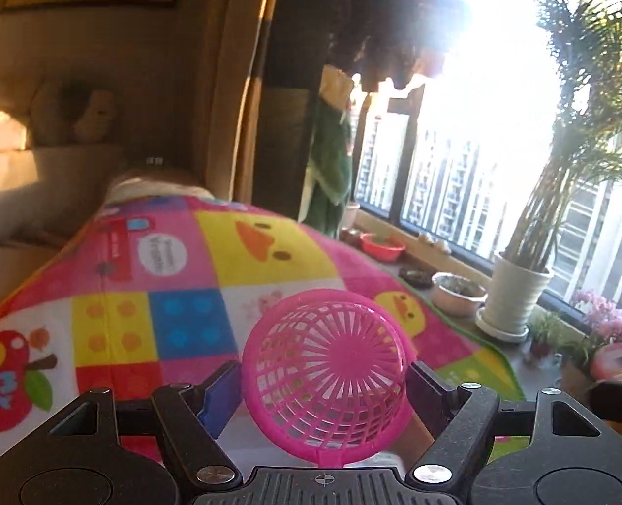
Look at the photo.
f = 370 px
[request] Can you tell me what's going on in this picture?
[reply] A black gripper holds a pink plastic basket in a sunlit room, with a colourful cartoon-print mat behind it and potted plants along a window overlooking tall buildings.
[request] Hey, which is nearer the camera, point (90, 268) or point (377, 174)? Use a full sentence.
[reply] Depth-wise, of point (90, 268) and point (377, 174), the nearer is point (90, 268).
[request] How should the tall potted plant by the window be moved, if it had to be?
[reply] Keep it upright and support the pot from below.
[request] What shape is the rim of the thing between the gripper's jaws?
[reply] Round, like a circle.
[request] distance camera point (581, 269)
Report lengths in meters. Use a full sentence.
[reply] Relative to the camera, point (581, 269) sits at a depth of 1.65 meters.
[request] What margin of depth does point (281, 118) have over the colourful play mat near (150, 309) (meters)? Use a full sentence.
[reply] The range offset of point (281, 118) beyond the colourful play mat near (150, 309) is 0.67 meters.
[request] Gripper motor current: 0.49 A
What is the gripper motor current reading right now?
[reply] 0.49 A
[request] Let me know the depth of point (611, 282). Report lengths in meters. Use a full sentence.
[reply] The distance from the camera to point (611, 282) is 1.52 meters.
